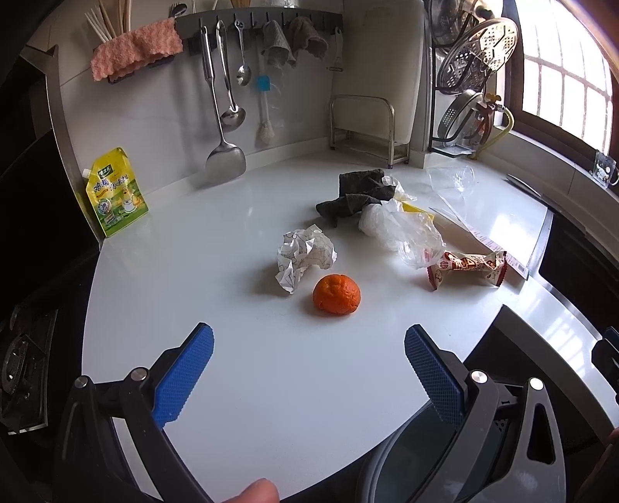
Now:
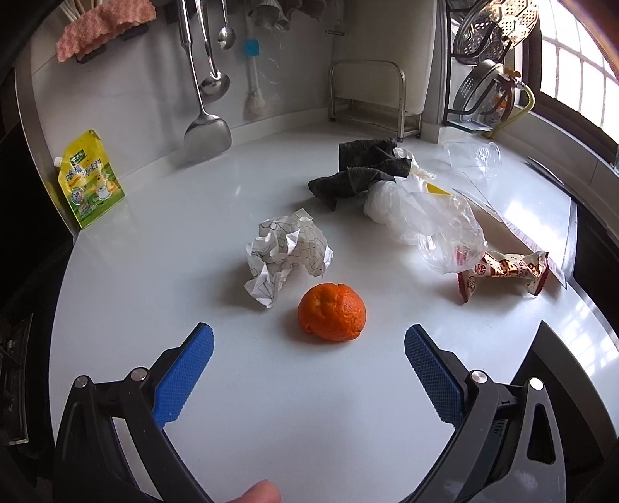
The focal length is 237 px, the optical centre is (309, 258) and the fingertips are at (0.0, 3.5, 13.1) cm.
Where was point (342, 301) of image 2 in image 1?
[344, 284]
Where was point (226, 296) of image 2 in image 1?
[257, 287]
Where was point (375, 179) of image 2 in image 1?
[366, 202]
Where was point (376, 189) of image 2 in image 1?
[367, 210]
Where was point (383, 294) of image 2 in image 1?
[373, 284]
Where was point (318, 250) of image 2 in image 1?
[327, 253]
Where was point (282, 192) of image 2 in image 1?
[295, 212]
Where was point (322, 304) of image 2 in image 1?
[331, 286]
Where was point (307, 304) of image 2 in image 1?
[320, 288]
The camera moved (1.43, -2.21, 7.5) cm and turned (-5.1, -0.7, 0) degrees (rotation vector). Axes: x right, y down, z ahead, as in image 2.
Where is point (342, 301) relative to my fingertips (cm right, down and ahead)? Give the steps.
Match in image 1: (344, 284)
Lens distortion: small
Corrected for the turn = (344, 284) rotated by (5.1, 0.7, 0) degrees = (347, 263)
Parallax in y = 263 - 301 = -38 px
Pixels from centre = 263 - 258 = 5 px
Depth = (focal length * move down - pixels from centre * move ahead) / parallax = (237 * (-2.21) - 5 * 7.5) / (-38) = (-523.77 - 37.5) / (-38) = -561.27 / (-38) = 14.8 cm
Right of the camera = (x - centre x) * depth / focal length = (342 - 309) * 14.8 / 237 = 2.1 cm
Down from the camera = (y - centre y) * depth / focal length = (301 - 258) * 14.8 / 237 = 2.7 cm
From the fingertips = (right, down, depth) - fingertips = (2.1, 2.7, 14.8) - (0.0, 3.5, 13.1) = (2.1, -0.8, 1.7) cm
Between the fingers? no
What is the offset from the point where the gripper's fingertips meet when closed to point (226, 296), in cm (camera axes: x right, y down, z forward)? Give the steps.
Match in image 1: (257, 287)
Lens distortion: too large to triangulate
Estimated depth ≈ 19.0 cm
Right of the camera ≈ -7.0 cm
Down from the camera ≈ 3.2 cm
From the fingertips = (right, down, depth) - fingertips = (-7.0, 3.2, 19.0) - (0.0, 3.5, 13.1) = (-7.0, -0.3, 5.9) cm
Between the fingers? no
